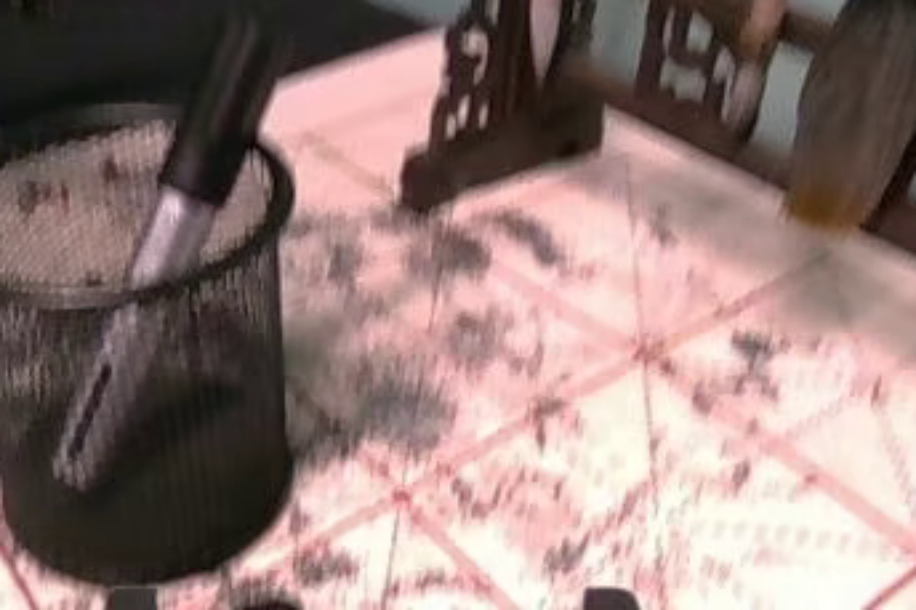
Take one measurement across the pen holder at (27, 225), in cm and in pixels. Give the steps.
True span: about 12.5 cm
Opposite edges: (103, 107), (103, 582)
Apparent span = 582 - 107 = 475 px
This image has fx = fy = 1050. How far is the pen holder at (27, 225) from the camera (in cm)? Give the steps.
Depth = focal length * true span / apparent span = 1050 * 12.5 / 475 = 27.6 cm
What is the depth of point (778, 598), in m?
0.263
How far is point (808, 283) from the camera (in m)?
0.371
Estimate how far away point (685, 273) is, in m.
0.377
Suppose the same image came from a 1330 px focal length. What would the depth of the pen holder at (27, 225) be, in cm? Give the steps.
Depth = focal length * true span / apparent span = 1330 * 12.5 / 475 = 35.0 cm
